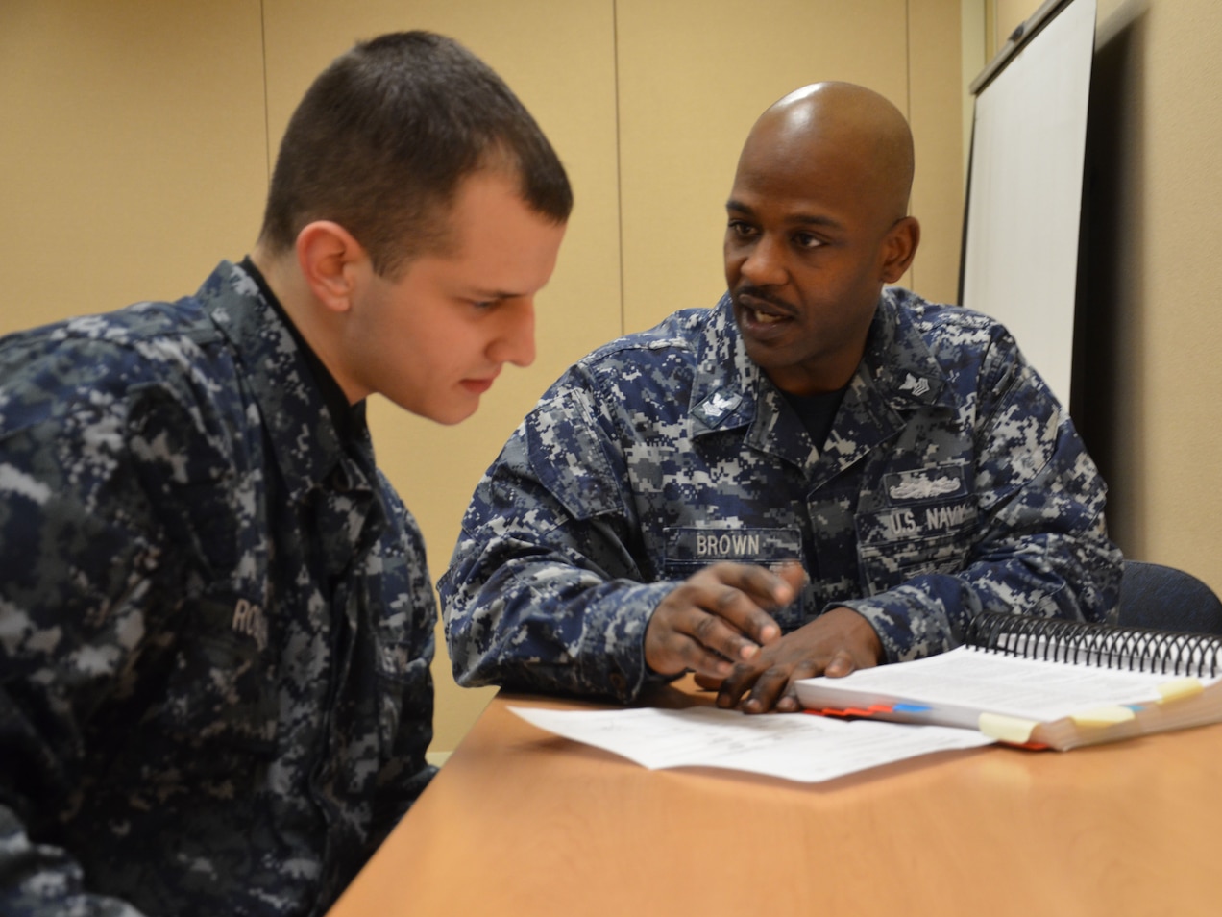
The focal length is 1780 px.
Measured along its longest side, the white paper document seen at column 747, row 740 is about 1 ft.
The white paper document seen at column 747, row 740 lies at roughly 4 ft from the camera.
In this photo, of the camouflage jacket collar seen at column 862, row 408 and the black spiral binding, the one closer to the camera is the black spiral binding.
